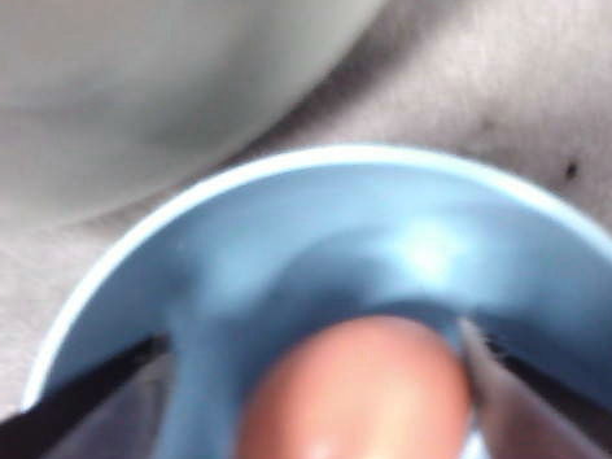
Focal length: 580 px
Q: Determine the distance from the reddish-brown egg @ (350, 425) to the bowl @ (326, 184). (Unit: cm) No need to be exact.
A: 5 cm.
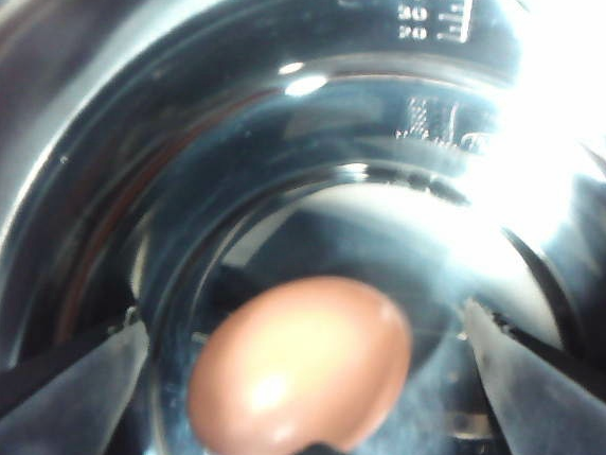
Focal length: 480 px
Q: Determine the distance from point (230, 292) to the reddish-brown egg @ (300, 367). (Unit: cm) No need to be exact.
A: 7 cm.
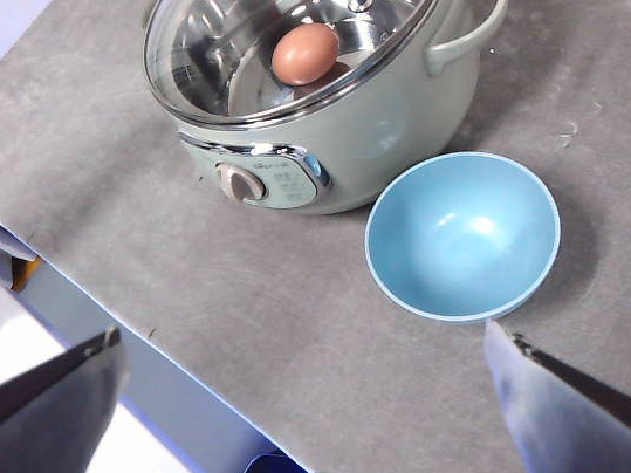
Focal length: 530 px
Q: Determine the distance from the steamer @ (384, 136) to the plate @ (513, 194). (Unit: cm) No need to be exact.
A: 9 cm.
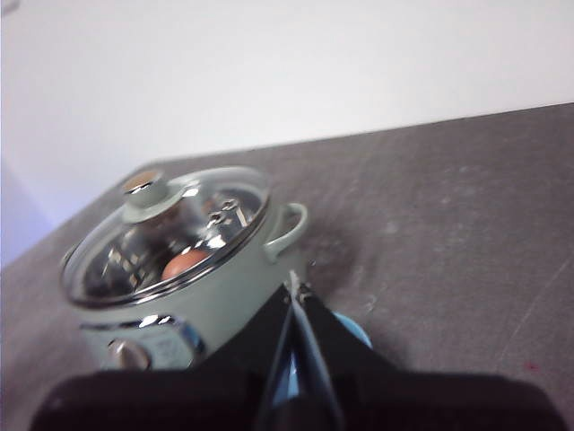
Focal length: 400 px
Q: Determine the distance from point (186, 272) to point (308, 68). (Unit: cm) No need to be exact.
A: 59 cm.
